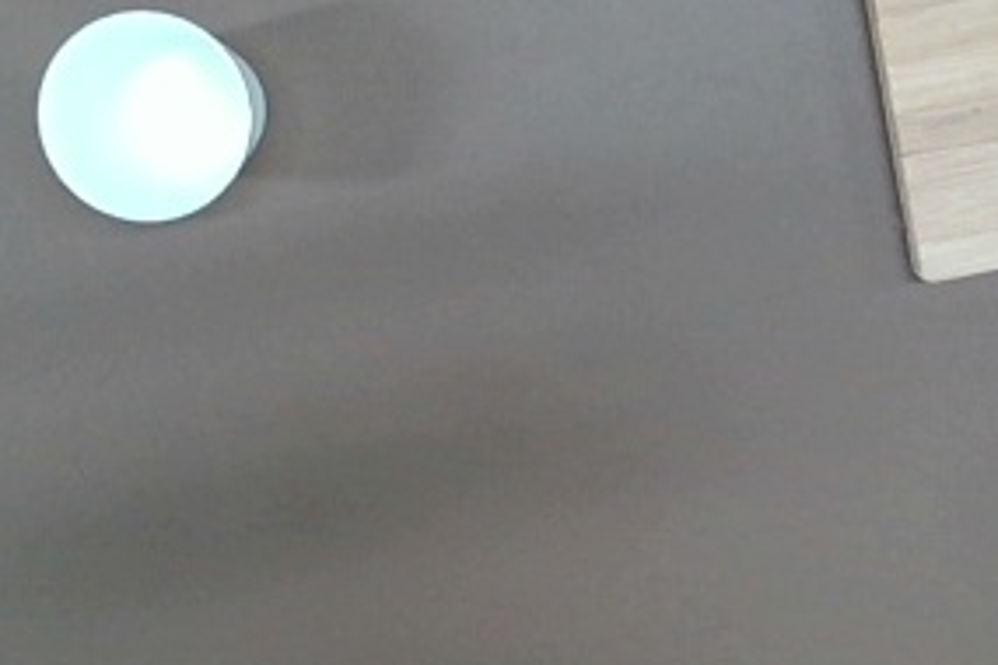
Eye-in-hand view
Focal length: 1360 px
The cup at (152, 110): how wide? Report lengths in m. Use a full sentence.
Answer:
A gripper closing on the cup at (152, 110) needs an opening of about 0.078 m.
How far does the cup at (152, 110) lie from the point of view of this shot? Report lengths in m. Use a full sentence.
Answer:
The cup at (152, 110) is at a depth of 0.524 m.
